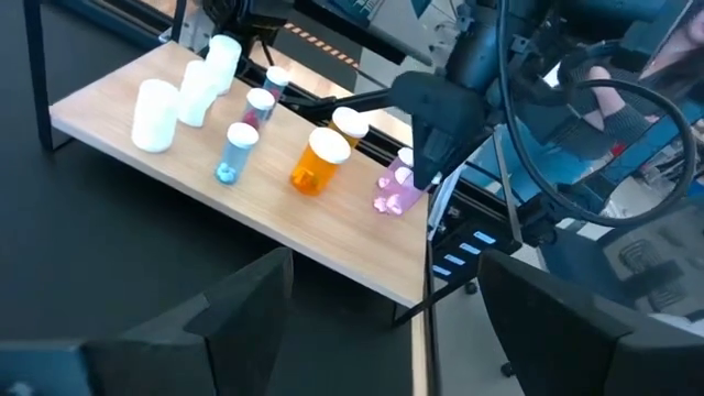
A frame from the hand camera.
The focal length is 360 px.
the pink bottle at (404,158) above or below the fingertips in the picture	above
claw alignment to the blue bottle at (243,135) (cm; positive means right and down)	(-11.1, -0.2)
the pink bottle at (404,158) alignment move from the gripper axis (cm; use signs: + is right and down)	(4.9, 4.5)
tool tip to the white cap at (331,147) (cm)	27.1
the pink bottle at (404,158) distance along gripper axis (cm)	33.3
